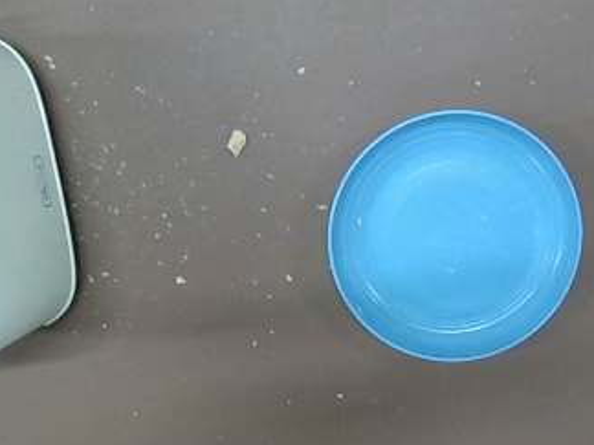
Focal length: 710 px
Suppose the plate at (455, 233) gets nudged to the left in the picture; would it end up more centred? -> Yes.
Which half of the frame is the better place to drop a tool that must not touch the plate at (455, 233), left or right? -> Left.
